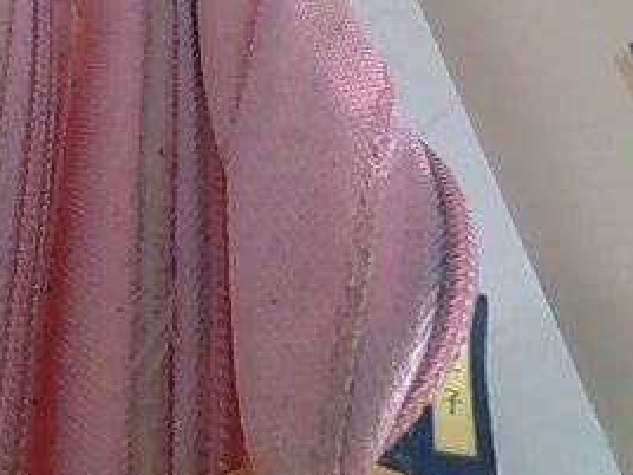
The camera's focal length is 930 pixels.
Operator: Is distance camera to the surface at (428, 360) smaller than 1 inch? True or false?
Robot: False
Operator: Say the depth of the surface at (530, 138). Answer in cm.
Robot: 81.2 centimetres
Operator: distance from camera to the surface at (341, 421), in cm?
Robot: 7.7 centimetres
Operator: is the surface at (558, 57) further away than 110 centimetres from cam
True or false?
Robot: False
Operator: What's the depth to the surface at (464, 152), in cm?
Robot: 75.4 centimetres
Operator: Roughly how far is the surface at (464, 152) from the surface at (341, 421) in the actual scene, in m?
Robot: 0.692 metres
